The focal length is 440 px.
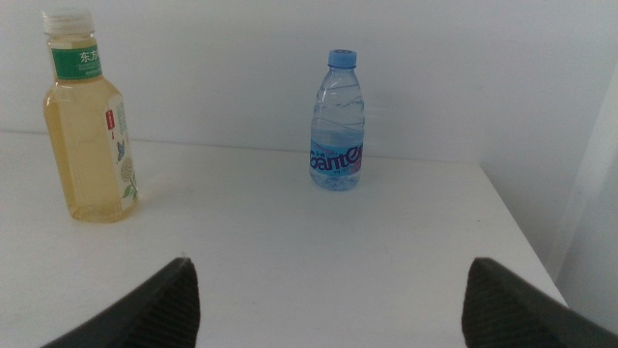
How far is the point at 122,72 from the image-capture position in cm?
62.3

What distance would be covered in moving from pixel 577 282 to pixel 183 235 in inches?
21.85

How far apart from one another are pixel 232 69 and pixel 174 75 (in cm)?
8.5

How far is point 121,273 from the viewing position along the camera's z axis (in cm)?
38.8

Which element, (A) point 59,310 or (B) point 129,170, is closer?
(A) point 59,310

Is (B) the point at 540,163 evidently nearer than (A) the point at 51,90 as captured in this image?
No

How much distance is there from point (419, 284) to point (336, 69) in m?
0.25

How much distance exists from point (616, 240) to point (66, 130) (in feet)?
2.10

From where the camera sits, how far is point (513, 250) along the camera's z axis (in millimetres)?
453

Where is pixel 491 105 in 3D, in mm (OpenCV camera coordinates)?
(252, -93, 609)

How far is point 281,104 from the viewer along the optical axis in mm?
631

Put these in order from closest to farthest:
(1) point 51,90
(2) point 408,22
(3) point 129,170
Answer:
(1) point 51,90
(3) point 129,170
(2) point 408,22

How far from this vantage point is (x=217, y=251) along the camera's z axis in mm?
422

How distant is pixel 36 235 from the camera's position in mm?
431

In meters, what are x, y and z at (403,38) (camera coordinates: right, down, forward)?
(0.123, -0.177, 0.575)

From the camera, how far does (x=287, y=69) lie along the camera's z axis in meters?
0.60

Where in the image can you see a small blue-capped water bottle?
(337, 126)

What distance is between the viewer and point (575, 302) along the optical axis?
0.64 meters
